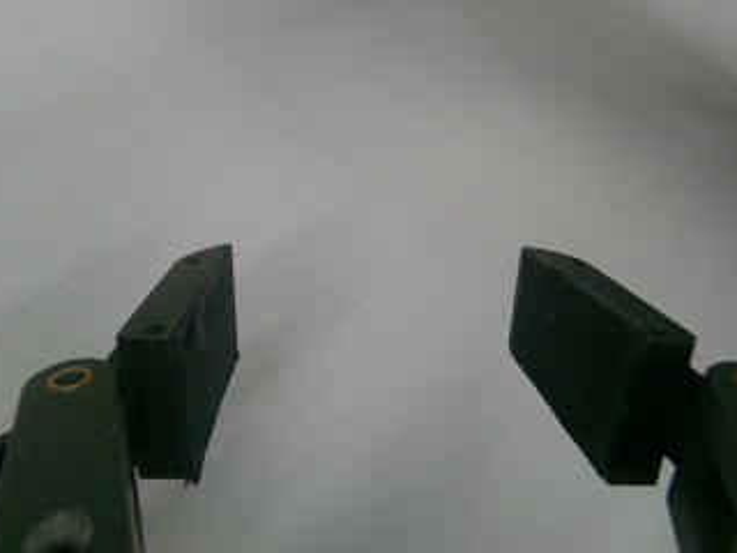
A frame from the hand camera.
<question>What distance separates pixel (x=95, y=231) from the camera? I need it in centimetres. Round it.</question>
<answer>Roughly 14 cm from the viewpoint.</answer>
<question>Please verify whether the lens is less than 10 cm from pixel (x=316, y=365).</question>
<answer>no</answer>
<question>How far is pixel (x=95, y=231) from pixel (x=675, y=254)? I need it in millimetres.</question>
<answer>Roughly 237 mm in a straight line.</answer>
